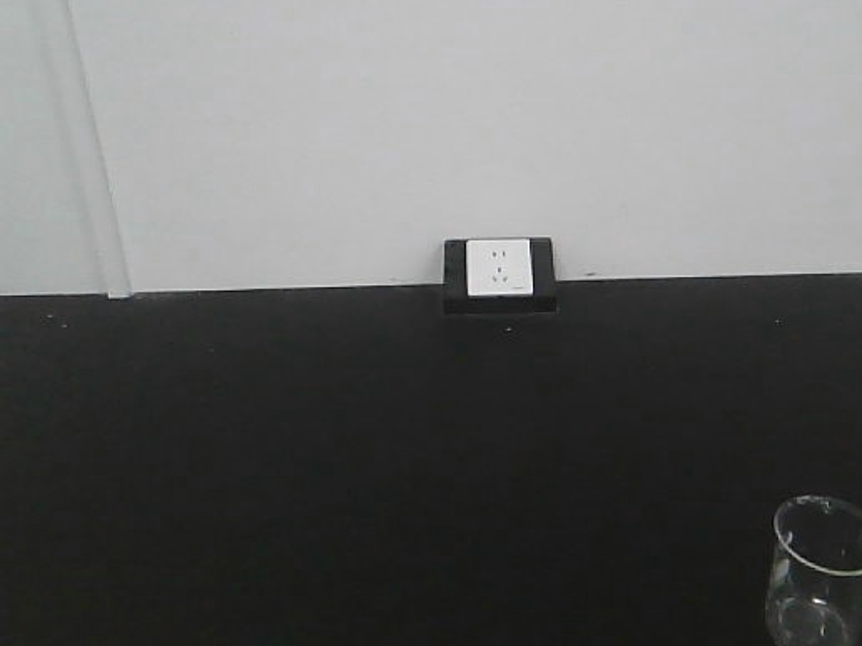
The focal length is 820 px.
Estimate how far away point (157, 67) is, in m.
0.995
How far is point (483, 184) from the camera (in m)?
1.072
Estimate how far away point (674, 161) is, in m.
1.071
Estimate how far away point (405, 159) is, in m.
1.052
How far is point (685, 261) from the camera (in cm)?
113.3
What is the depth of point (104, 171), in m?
1.026
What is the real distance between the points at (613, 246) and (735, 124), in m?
0.225
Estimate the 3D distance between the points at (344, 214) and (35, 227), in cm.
39.4
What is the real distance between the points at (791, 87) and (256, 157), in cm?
68.6
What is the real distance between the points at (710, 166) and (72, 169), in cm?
81.4
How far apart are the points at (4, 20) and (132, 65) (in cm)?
14.0
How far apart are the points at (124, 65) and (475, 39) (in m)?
0.423
